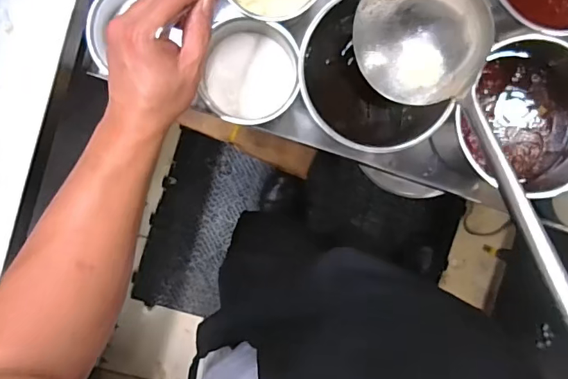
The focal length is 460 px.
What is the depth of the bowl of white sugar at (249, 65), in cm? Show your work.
Opposite edges: (247, 17), (247, 125)
Actual size ≈ 12.3 cm
Size in the image = 125 − 17 = 108 px
Depth = focal length × actual size ÷ size in the image = 460 × 12.3 ÷ 108 = 52.4 cm
